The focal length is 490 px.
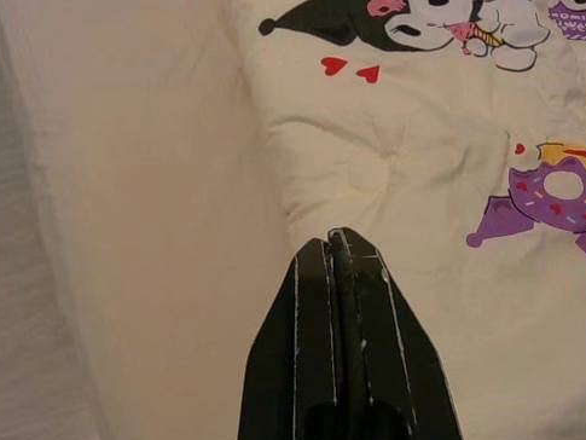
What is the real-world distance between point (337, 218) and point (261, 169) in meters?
0.125

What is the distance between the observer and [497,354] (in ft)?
1.149

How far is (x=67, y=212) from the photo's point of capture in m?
0.496

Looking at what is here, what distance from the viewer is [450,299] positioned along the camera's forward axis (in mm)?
369

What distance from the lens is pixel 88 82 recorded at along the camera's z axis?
0.551 metres

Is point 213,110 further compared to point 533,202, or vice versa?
point 213,110

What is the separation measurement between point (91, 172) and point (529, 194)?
42.5cm

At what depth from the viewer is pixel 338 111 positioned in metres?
0.449

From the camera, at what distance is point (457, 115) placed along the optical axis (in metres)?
0.432

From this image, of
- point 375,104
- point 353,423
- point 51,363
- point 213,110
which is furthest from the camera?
point 51,363

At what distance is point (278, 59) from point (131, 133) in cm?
18.2

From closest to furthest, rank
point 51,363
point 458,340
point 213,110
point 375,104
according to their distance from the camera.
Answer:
point 458,340 < point 375,104 < point 213,110 < point 51,363

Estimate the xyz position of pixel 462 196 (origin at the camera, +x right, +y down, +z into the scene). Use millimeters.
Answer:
(142, -20, 401)

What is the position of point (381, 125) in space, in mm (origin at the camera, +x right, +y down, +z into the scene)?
(81, -86, 438)

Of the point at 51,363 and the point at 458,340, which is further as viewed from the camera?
the point at 51,363

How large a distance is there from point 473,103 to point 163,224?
12.54 inches

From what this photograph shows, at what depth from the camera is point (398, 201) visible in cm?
40.7

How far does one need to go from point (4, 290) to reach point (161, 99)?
1.916 feet

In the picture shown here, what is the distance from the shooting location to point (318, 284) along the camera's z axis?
0.280 feet

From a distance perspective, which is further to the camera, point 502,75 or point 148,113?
point 148,113

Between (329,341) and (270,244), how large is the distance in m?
0.403

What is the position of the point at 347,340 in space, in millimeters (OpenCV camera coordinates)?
(9, 18, 75)

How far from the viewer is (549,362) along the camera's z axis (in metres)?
0.345
